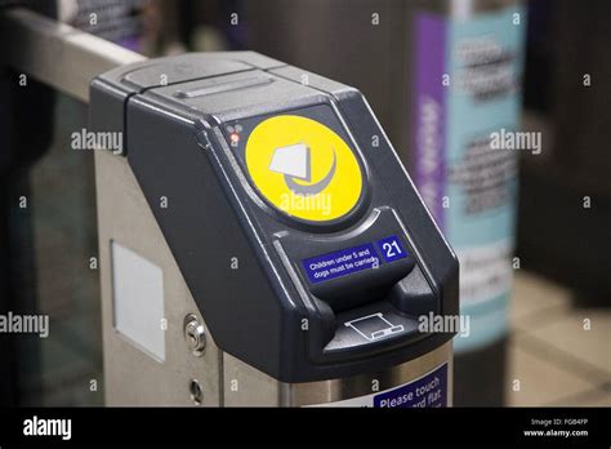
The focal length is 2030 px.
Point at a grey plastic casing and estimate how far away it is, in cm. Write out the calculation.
Location: (266, 235)
Endpoints: (132, 65), (413, 356)
Size in pixels = sqrt((413 - 132)^2 + (356 - 65)^2) = 405 px
True size: about 38.4 cm
Depth = focal length * true size / size in pixels = 2030 * 38.4 / 405 = 192.5 cm
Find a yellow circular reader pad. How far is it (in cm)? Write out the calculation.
Location: (303, 168)
Endpoints: (253, 132), (355, 204)
Size in pixels = sqrt((355 - 253)^2 + (204 - 132)^2) = 125 px
True size: about 11.8 cm
Depth = focal length * true size / size in pixels = 2030 * 11.8 / 125 = 191.6 cm
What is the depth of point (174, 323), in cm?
200.4
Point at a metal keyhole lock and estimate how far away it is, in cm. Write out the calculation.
Location: (195, 334)
Endpoints: (190, 314), (200, 355)
Size in pixels = sqrt((200 - 190)^2 + (355 - 314)^2) = 42 px
True size: about 4.1 cm
Depth = focal length * true size / size in pixels = 2030 * 4.1 / 42 = 198.2 cm
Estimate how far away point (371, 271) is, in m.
1.90
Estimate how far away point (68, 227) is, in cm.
250.2
